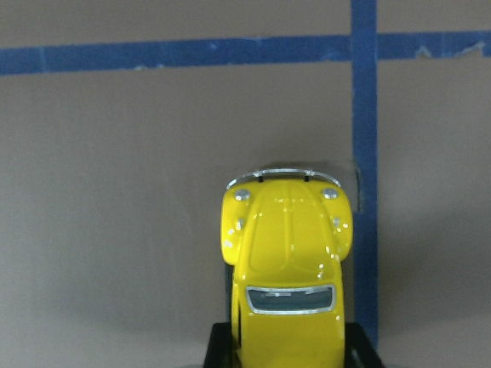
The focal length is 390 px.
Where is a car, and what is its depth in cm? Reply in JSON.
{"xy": [288, 217], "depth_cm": 13.2}
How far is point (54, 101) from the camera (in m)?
0.153
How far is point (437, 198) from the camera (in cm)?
16.3
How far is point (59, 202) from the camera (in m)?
0.158
